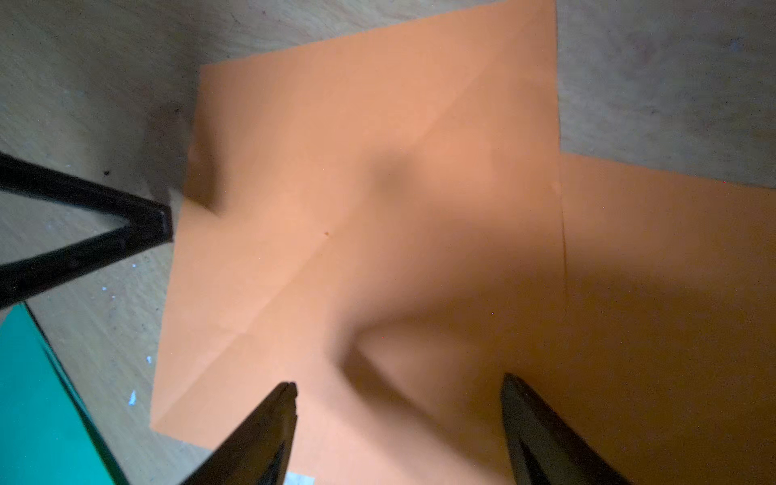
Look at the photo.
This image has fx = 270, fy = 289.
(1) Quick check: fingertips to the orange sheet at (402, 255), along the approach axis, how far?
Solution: Approximately 3.7 cm.
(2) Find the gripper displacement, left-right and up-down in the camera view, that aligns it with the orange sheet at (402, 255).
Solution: Slide 0.3 cm right and 3.2 cm up.
